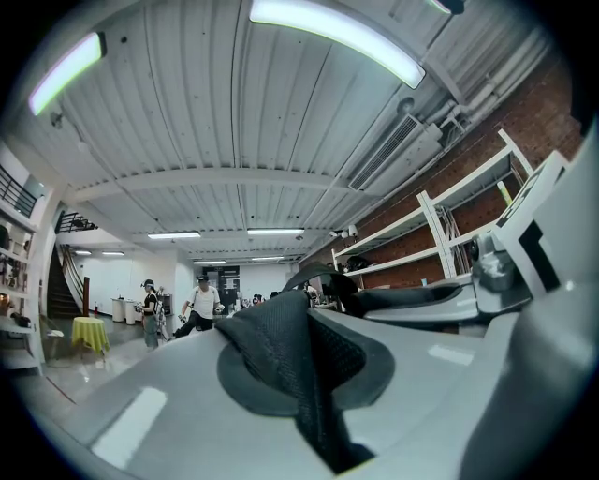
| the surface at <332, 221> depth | 3.92 meters |
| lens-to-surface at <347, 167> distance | 2.02 meters |
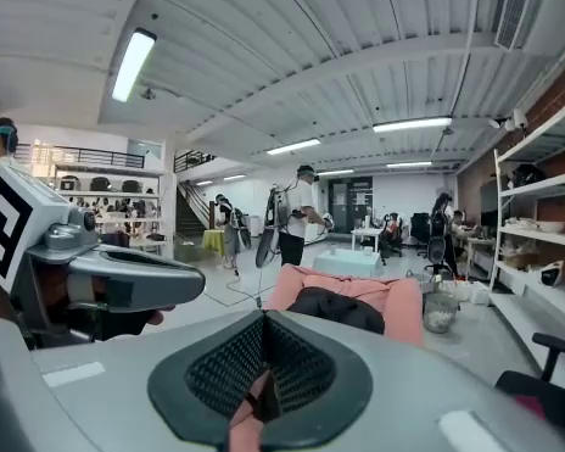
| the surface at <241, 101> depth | 2.57 meters |
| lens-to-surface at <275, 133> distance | 3.87 meters |
